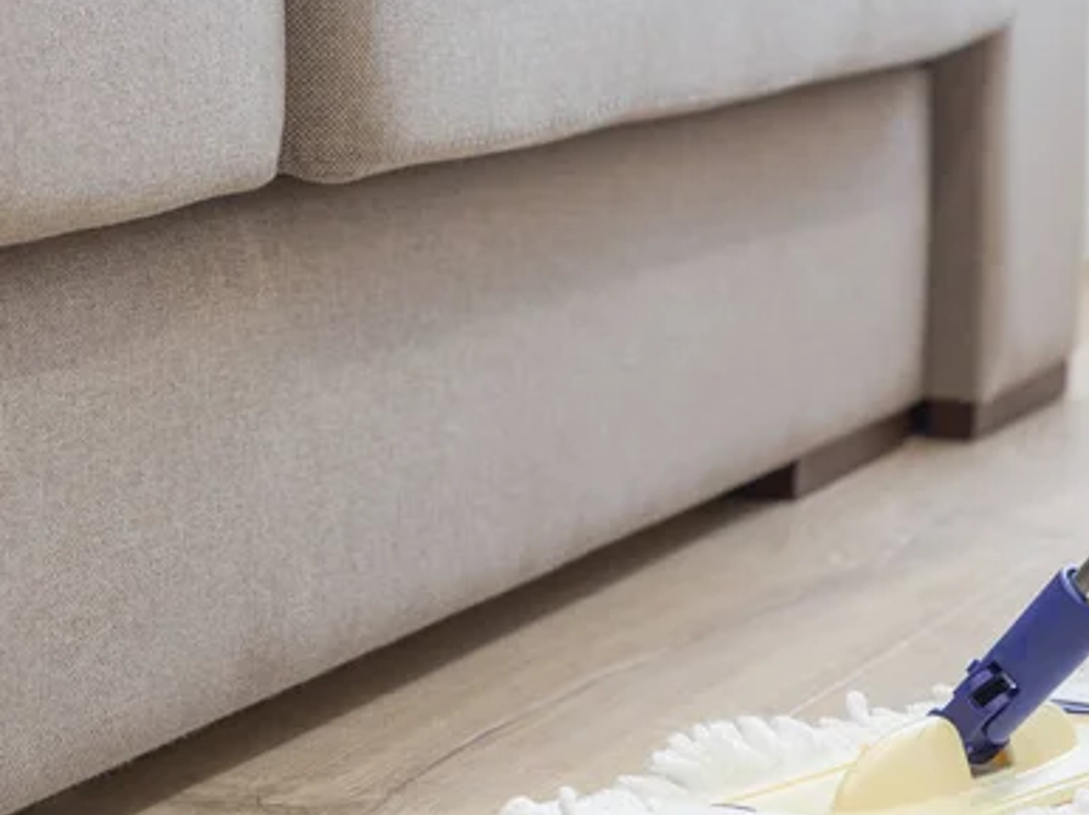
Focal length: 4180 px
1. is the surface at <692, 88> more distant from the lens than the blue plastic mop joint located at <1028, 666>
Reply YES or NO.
YES
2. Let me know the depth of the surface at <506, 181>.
~231.4 centimetres
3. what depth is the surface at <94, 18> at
~189.4 centimetres
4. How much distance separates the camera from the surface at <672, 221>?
~250.5 centimetres
